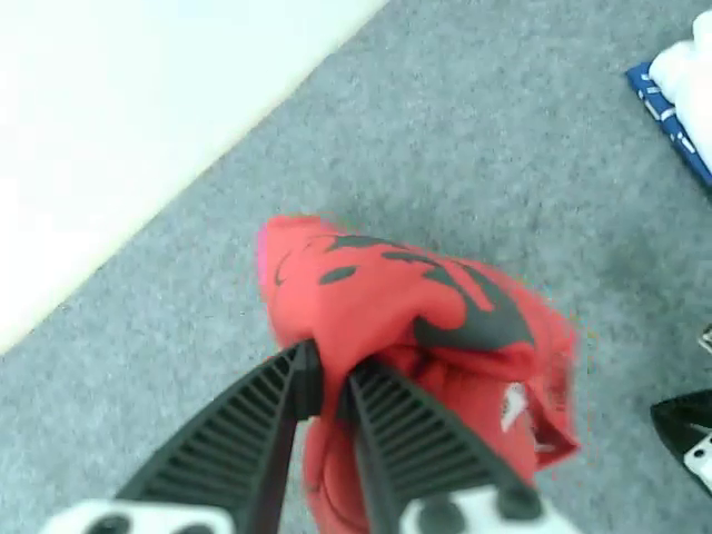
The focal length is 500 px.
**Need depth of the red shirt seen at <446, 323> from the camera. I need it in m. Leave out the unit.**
0.125

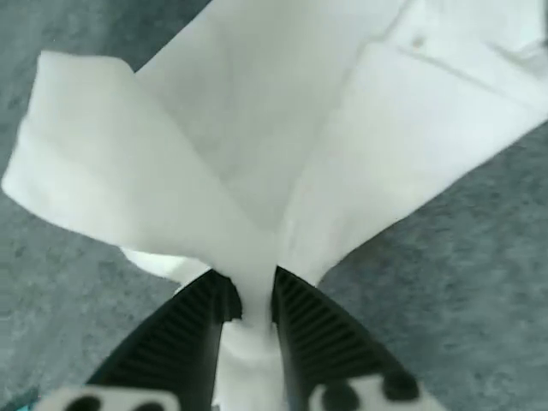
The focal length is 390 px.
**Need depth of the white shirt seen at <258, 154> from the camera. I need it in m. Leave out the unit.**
0.200

